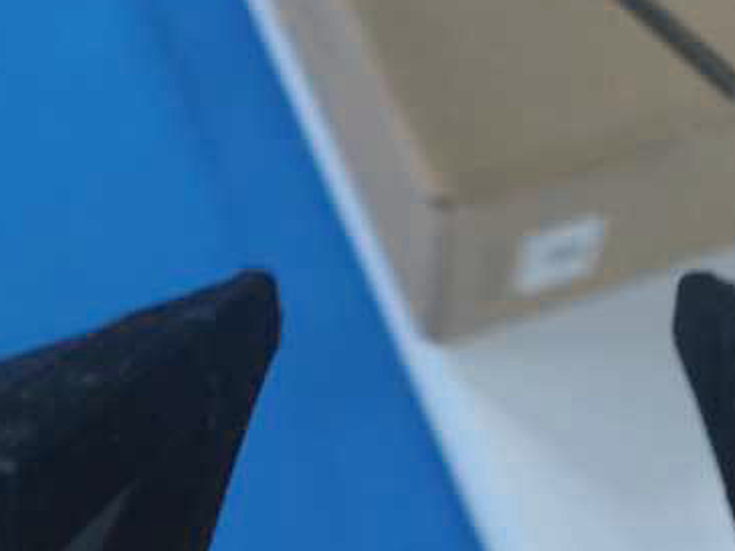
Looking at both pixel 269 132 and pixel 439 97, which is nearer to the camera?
pixel 439 97

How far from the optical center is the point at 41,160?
42.3 cm

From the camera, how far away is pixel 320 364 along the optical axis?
0.391m

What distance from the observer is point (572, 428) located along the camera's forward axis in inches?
14.34

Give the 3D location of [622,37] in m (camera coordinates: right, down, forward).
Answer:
(0.063, -0.059, 0.320)

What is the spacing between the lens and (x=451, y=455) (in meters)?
0.374

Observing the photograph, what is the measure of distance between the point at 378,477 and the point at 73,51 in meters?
0.178

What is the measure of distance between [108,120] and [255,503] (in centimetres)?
13.7

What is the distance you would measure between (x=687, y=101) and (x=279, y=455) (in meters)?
0.153

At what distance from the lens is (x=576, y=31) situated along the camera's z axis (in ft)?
1.049

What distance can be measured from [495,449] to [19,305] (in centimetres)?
14.9

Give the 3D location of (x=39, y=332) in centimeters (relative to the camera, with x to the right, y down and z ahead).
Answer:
(-9.7, 1.7, 39.6)

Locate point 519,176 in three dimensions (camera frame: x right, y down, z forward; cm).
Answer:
(3.6, -2.3, 30.7)

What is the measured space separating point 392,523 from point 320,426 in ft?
0.117

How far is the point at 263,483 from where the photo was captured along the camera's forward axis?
0.376 m

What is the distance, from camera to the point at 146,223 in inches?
16.24

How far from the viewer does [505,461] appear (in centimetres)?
36.3

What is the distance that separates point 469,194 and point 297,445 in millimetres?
111

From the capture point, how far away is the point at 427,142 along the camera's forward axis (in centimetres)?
30.7
